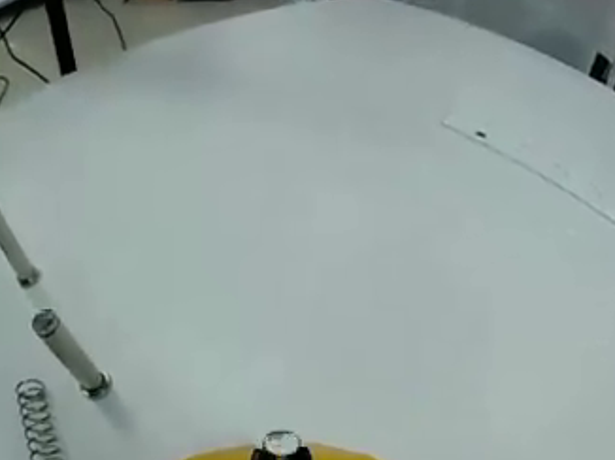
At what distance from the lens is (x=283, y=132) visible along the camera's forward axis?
345 millimetres

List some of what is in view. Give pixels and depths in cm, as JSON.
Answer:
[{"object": "bench", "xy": [402, 168], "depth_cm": 31.6}]

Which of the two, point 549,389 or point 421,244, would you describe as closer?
point 549,389

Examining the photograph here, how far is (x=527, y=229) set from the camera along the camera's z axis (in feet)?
0.910

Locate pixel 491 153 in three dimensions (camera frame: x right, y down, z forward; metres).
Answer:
(0.178, -0.077, 0.356)

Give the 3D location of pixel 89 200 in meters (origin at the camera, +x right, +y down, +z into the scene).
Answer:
(-0.160, -0.025, 0.266)

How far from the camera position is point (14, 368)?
16.3cm

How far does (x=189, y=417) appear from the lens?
0.159 metres

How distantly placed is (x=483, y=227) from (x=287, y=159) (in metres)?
0.158

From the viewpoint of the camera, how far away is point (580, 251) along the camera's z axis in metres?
0.266

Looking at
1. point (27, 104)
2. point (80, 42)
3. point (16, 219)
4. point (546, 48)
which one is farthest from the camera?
point (80, 42)

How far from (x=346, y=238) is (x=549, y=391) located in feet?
0.507

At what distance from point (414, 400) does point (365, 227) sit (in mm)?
120

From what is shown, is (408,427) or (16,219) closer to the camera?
(408,427)

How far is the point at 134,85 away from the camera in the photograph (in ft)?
1.401

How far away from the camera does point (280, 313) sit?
0.676 feet

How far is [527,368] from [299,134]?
0.256 meters

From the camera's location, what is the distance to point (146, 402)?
0.532ft
